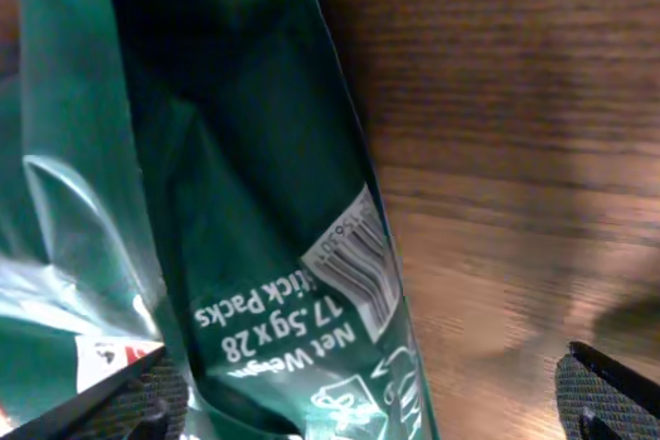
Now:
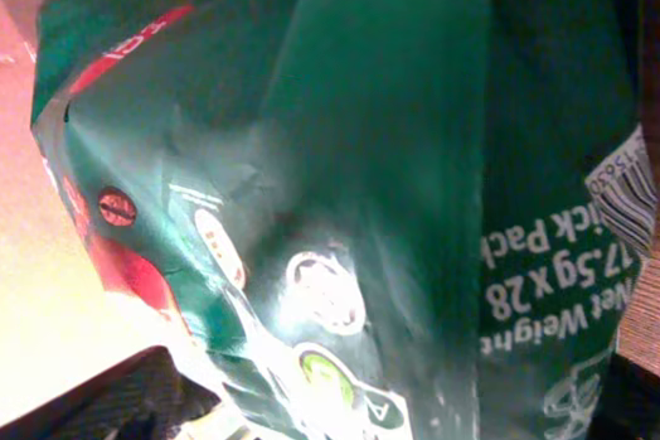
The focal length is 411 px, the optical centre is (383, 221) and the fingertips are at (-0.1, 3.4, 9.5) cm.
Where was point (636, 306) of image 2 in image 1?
[426, 327]
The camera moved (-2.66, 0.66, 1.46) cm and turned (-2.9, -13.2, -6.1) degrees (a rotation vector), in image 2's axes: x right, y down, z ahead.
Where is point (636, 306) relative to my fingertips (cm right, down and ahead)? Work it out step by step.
Same point in image 1: (426, 327)
Lens distortion: small
Corrected for the turn = (426, 327) rotated by (2.9, 13.2, 6.1) degrees = (513, 319)
Shift in x = 513 - 636 = -123 px
Pixels from centre = 513 - 383 = 130 px
Depth = (focal length * move right - pixels from centre * move ahead) / shift = (411 * (-2.66) - 130 * 1.46) / (-123) = (-1093.26 - 189.8) / (-123) = -1283.06 / (-123) = 10.4 cm
Right of the camera = (x - centre x) * depth / focal length = (636 - 383) * 10.4 / 411 = 6.4 cm
Down from the camera = (y - centre y) * depth / focal length = (306 - 221) * 10.4 / 411 = 2.2 cm
Offset = (right, down, depth) - fingertips = (6.4, 2.2, 10.4) - (-0.1, 3.4, 9.5) = (6.5, -1.2, 0.9) cm
Between the fingers? no
